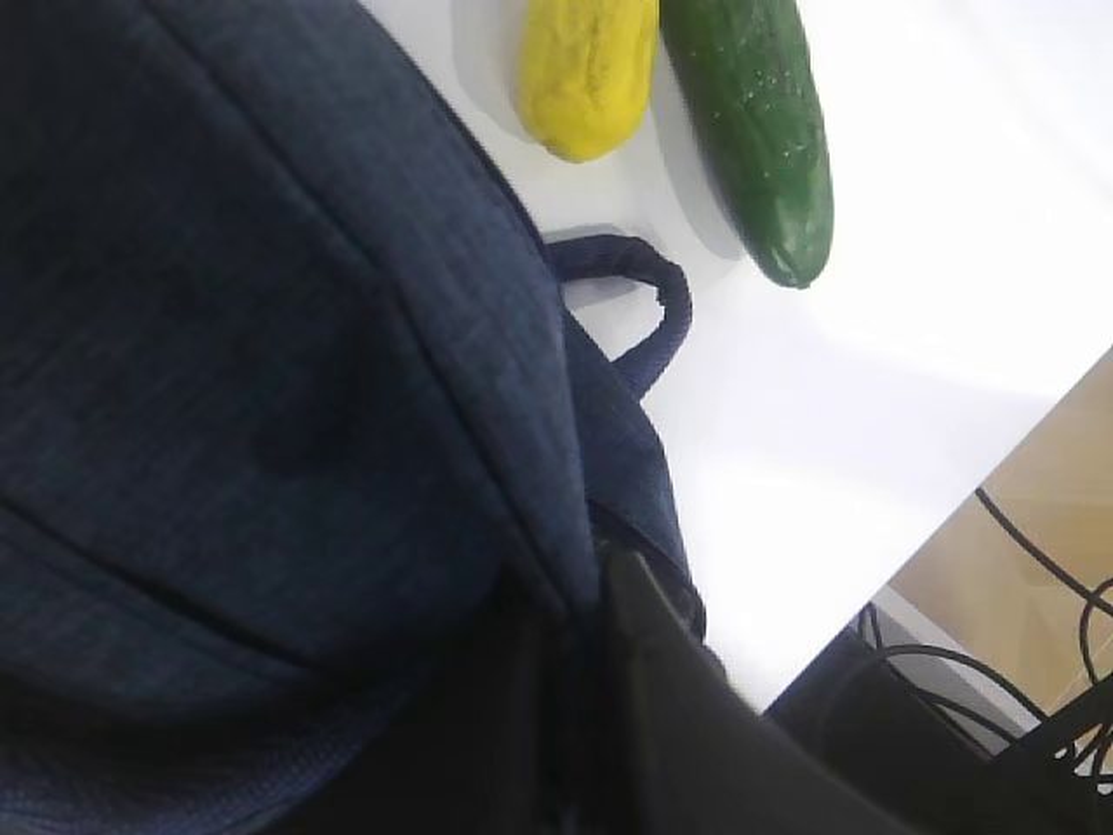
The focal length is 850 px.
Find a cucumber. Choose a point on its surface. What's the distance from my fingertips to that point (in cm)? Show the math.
Where the fingertips would meet: at (575, 642), depth ≈ 12.0 cm
Cucumber: at (739, 51), depth ≈ 26.7 cm
Forward = object depth − fingertip depth = 26.7 − 12.0 = 14.7 cm
Right of the fingertips ≈ 5.4 cm
Down from the fingertips ≈ -14.0 cm
Distance = √(forward² + right² + down²) = √(14.7² + 5.4² + (-14.0)²) = 21.0 cm
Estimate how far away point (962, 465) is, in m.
0.394
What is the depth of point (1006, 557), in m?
1.375
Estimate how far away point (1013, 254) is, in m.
0.391
